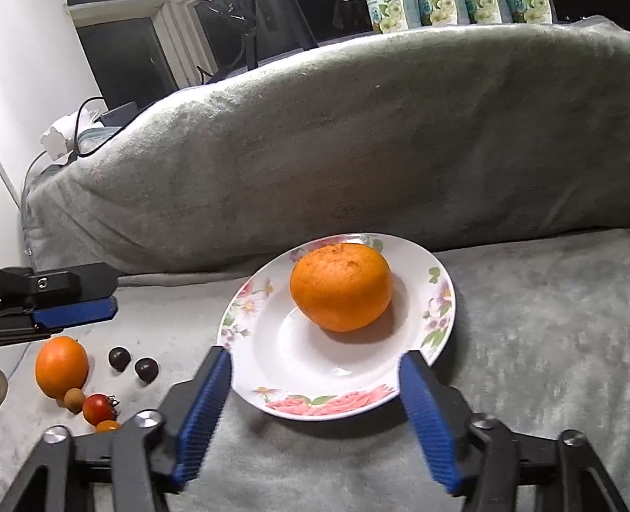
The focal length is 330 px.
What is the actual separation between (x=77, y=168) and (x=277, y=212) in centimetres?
26.7

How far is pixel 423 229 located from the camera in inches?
11.18

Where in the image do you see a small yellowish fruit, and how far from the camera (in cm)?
(74, 399), 25.1 cm

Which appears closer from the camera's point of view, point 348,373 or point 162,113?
point 348,373

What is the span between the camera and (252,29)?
30.1cm

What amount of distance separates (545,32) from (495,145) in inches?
4.39

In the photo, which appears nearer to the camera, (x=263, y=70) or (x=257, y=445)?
(x=257, y=445)

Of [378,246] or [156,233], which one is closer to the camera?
[378,246]

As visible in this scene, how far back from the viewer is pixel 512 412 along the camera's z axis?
0.510 feet

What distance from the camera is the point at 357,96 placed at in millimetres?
226

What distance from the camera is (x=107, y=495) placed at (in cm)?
17.1

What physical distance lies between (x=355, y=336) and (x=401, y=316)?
0.038m

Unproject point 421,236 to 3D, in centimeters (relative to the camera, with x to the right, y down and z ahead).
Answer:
(9.6, -1.8, 28.8)

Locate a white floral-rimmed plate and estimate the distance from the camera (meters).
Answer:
[440,307], 0.209 meters

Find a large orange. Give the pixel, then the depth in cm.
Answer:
(340, 287), 21.7 cm

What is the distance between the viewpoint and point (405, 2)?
29.7 centimetres

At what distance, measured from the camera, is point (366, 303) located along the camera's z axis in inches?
8.60

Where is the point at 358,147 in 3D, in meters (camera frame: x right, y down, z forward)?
(0.034, -0.085, 0.249)

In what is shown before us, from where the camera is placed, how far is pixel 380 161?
25.3cm

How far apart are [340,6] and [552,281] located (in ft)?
4.999
